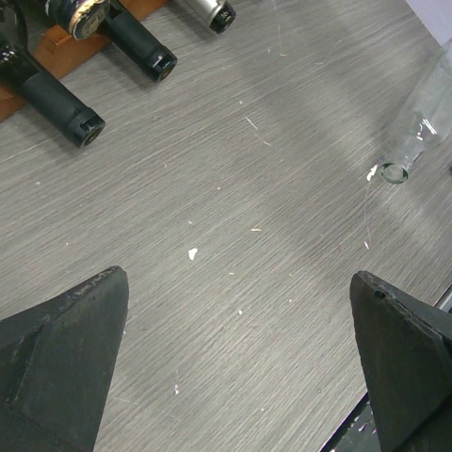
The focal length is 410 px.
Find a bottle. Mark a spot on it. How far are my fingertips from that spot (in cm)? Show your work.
Where the fingertips would meet: pixel (237, 277), depth ≈ 14.9 cm
Bottle: pixel (121, 28), depth ≈ 33.6 cm
Ahead = object depth − fingertip depth = 33.6 − 14.9 = 18.7 cm
Right of the fingertips ≈ -10.0 cm
Down from the fingertips ≈ -18.4 cm
Straight-line distance = √(ahead² + right² + down²) = √(18.7² + (-10.0)² + (-18.4)²) = 28.1 cm
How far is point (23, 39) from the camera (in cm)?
28.8
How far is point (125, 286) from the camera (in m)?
0.15
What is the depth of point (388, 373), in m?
0.11
